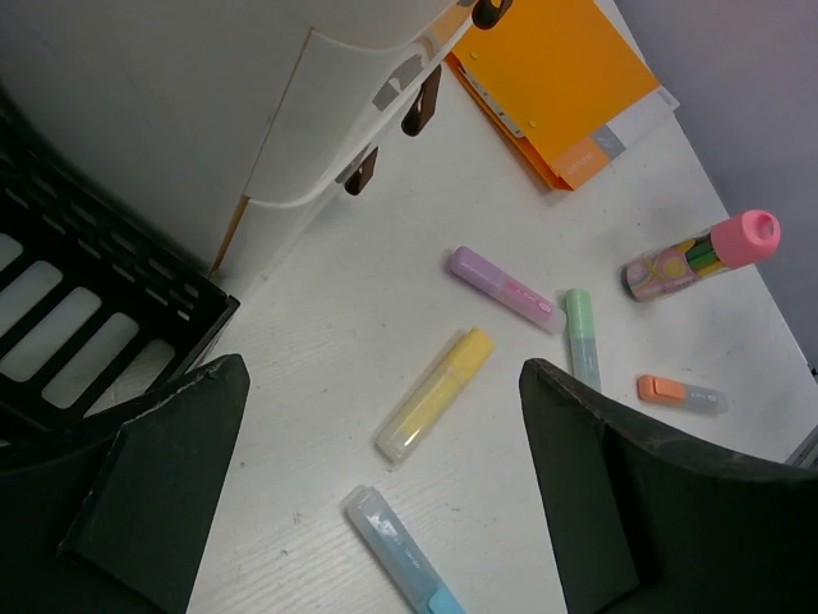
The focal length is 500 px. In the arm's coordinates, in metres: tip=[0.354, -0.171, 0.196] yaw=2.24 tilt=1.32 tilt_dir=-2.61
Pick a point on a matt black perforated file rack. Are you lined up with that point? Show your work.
Matt black perforated file rack: pixel (77, 321)
Going straight down, the gripper lands at: (250, 444)
Gap right in the picture: about -0.101 m
Gap up in the picture: about 0.057 m
Picture right, in the arm's axes = (cos(yaw), sin(yaw)) = (cos(2.24), sin(2.24)) = (-0.620, 0.784)
Picture up, in the arm's axes = (-sin(yaw), cos(yaw)) = (-0.784, -0.620)
Move = gap right * picture right + gap up * picture up = -0.101 * (-0.620, 0.784) + 0.057 * (-0.784, -0.620) = (0.018, -0.115) m
Target = tip + move = (0.354, -0.171) + (0.018, -0.115) = (0.372, -0.286) m
Distance to move = sqrt(0.018^2 + (-0.115)^2) = 0.116 m
Lined up (within 0.02 m)? 0.116 >= 0.02, so no
